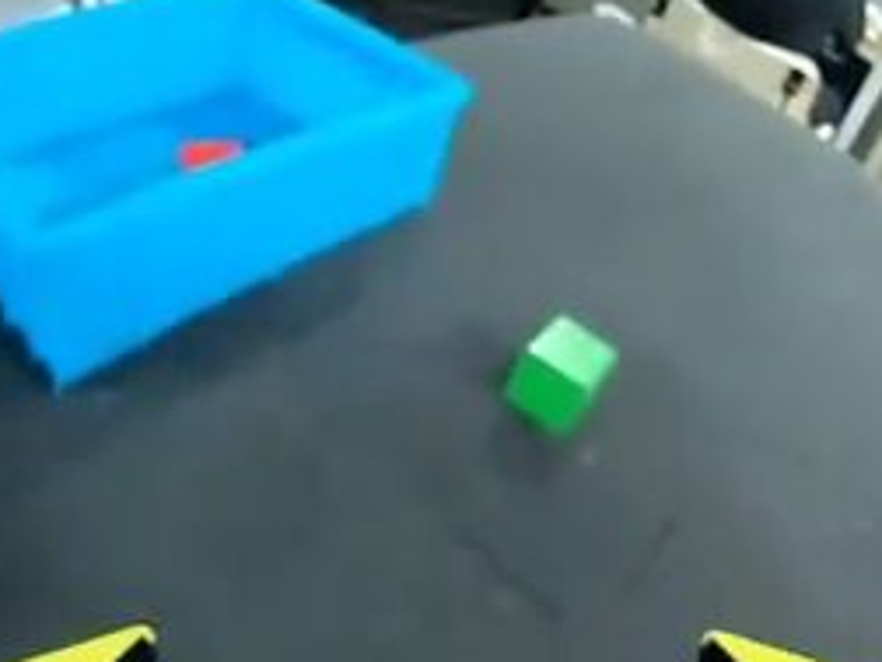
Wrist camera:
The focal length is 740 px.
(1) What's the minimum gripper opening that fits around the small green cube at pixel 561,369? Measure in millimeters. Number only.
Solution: 33
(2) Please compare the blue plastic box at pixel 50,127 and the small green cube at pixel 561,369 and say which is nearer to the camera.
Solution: small green cube
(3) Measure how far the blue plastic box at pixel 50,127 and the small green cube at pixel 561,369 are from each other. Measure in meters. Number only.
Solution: 0.282
